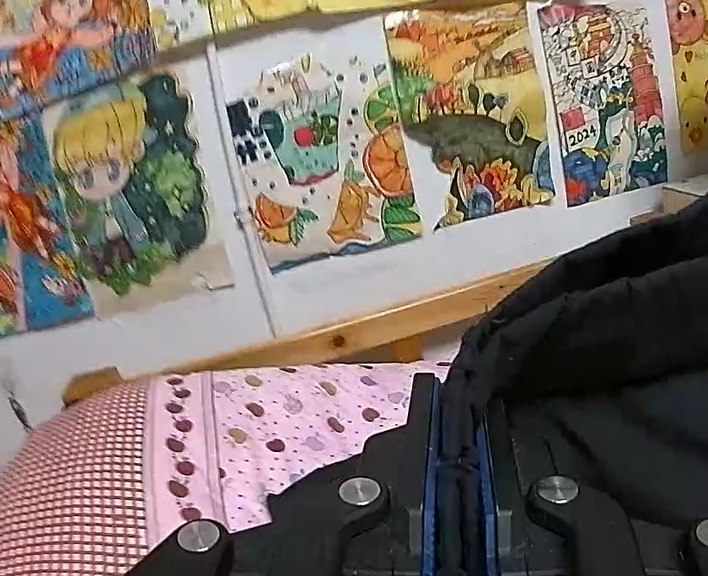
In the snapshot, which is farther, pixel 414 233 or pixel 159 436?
pixel 414 233

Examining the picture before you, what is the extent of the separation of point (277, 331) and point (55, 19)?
64.8 cm

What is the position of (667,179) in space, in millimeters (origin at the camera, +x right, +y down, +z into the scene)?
(638, -222, 912)

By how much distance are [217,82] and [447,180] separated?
40.9 cm

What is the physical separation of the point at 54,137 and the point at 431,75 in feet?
2.053

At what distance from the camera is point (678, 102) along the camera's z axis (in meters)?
0.866

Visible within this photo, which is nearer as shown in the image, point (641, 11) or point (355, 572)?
point (355, 572)

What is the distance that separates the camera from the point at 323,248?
0.845 m

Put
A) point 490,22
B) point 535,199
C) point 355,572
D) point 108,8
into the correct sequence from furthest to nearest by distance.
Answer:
point 535,199, point 490,22, point 108,8, point 355,572

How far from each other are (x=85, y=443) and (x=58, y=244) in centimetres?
44.1

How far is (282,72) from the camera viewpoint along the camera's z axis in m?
0.750

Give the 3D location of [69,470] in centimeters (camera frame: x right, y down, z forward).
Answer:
(-27.9, 17.3, 42.4)

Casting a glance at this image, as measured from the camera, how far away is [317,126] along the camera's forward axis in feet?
2.575

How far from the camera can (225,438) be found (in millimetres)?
503

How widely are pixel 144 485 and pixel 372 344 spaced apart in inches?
18.81

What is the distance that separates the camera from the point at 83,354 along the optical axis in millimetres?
830

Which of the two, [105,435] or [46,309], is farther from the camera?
[46,309]

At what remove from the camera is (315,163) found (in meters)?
0.802

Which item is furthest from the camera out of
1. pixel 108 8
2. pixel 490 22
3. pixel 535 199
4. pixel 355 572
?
pixel 535 199

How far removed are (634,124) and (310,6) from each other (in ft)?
2.107

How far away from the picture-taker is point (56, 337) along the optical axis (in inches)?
32.06

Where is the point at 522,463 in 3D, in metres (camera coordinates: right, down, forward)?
(0.028, 0.031, 0.084)

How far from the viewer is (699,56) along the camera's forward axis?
0.842 meters
